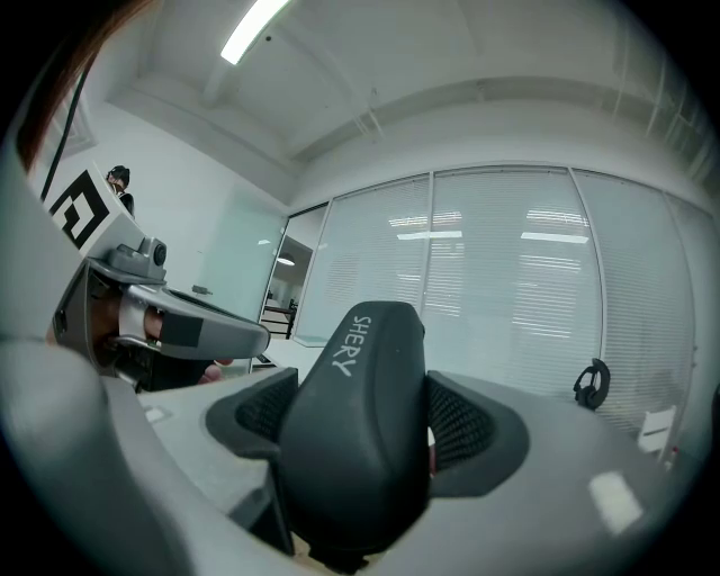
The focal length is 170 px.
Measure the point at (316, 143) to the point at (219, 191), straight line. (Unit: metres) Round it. 1.6
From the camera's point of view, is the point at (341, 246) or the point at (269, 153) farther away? point at (269, 153)
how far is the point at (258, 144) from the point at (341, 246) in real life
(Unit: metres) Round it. 2.3
